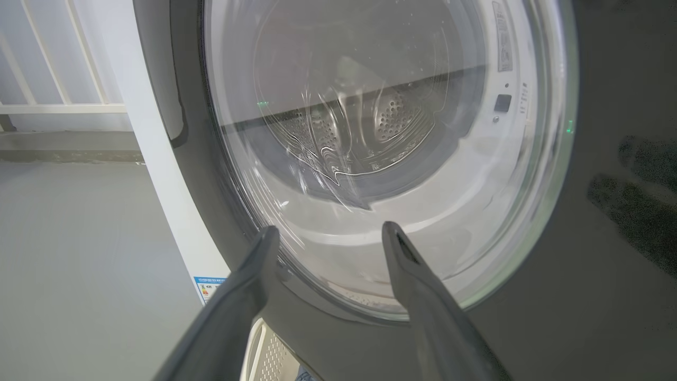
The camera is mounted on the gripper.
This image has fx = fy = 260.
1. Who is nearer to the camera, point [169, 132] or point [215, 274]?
The closer one is point [169, 132].
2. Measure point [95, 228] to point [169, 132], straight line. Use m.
Around 0.760 m, point to point.
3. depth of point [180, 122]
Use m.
I'd estimate 0.304 m.
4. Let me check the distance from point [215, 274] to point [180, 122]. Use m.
I get 0.288 m.
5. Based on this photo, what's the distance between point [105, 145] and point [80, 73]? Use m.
The distance is about 0.310 m.
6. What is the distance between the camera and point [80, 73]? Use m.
The camera is 1.039 m from point [80, 73].
